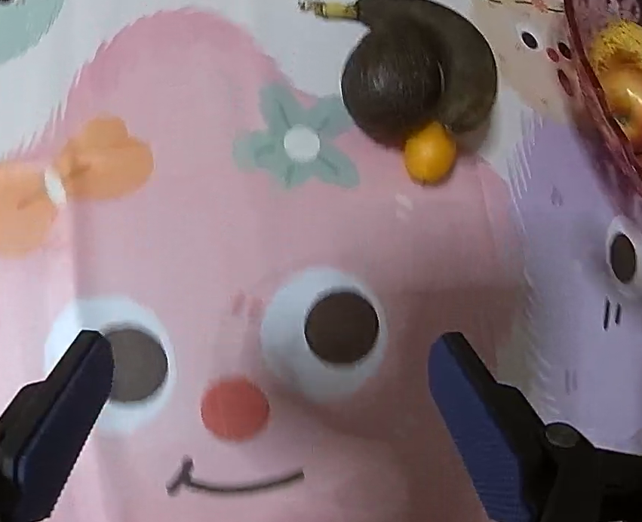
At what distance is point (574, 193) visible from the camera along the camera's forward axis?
0.312 meters

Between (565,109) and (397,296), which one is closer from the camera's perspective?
(397,296)

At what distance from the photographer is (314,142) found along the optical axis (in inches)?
10.23

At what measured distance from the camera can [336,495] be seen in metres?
0.229

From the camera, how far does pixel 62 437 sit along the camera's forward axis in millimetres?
80

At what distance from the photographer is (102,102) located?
0.229 m

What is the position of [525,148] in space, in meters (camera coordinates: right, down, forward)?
(0.149, -0.077, 0.305)

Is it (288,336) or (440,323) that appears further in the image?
(440,323)

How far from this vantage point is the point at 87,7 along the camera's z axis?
0.771 feet

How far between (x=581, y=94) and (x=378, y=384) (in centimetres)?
29.8

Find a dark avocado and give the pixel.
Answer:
[393,88]

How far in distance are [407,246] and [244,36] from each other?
16.0 centimetres

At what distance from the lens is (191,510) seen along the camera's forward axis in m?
0.208

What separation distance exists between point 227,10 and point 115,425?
0.830 ft

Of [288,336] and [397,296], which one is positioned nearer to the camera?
[288,336]

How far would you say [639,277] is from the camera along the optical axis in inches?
12.62

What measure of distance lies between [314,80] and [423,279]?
0.135 metres

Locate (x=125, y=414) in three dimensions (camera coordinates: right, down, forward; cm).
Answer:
(-9.4, 7.8, 20.8)

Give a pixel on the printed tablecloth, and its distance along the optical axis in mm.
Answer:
(192, 233), 232 mm
